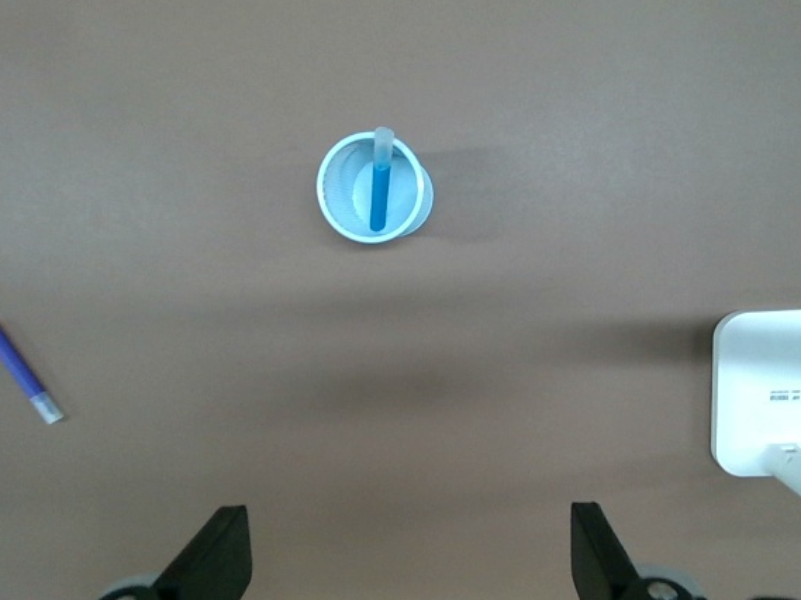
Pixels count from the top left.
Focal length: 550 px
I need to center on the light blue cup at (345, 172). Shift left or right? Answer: Left.
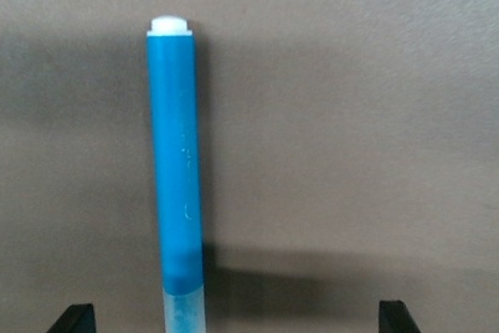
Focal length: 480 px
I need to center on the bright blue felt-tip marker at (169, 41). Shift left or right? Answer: Left.
